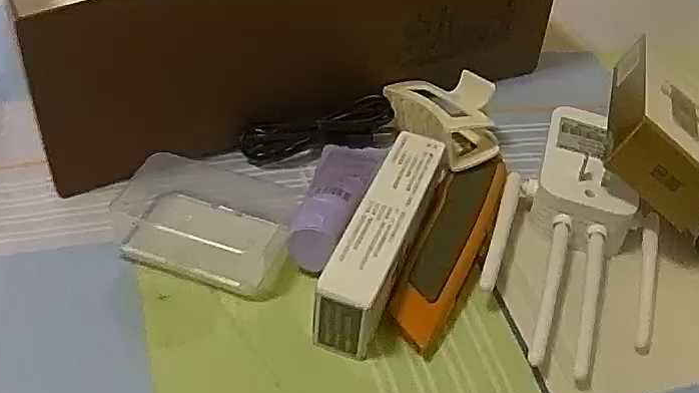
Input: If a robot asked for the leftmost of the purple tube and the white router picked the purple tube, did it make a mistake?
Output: no
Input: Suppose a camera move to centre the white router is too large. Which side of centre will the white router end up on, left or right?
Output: left
